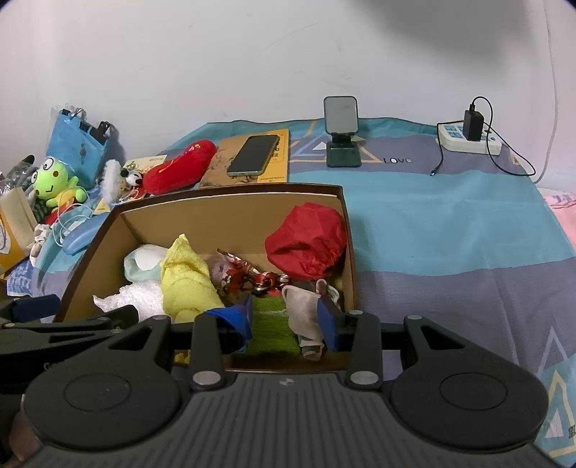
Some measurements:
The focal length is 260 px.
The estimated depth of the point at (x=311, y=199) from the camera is 31.8 cm.
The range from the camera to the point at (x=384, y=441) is 3.7 cm.
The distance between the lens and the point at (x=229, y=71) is 55.2 cm.
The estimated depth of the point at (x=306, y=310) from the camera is 26.1 cm.
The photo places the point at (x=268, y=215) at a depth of 34.4 cm.
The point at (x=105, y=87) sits 56.0 cm from the camera.
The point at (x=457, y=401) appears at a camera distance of 4.3 cm.
